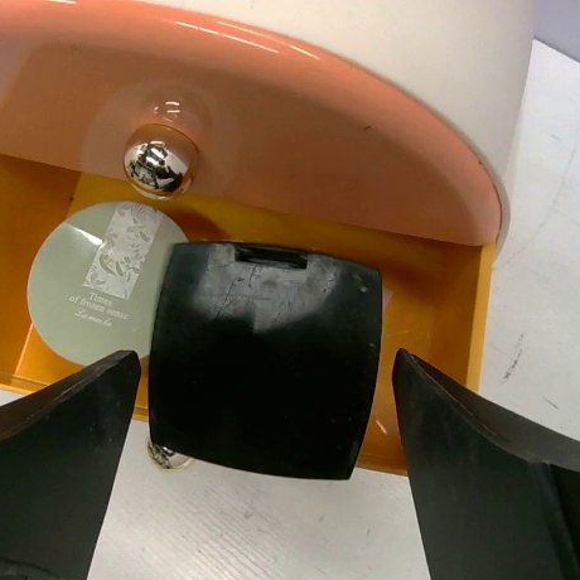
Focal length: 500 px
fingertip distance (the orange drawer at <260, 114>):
71 millimeters
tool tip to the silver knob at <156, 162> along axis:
46 millimeters
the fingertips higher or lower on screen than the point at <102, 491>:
Higher
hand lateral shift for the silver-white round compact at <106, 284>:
Left: 71 millimeters
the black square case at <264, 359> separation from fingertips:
10 millimeters
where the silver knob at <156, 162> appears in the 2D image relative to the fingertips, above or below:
Above
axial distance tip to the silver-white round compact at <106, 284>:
60 millimeters
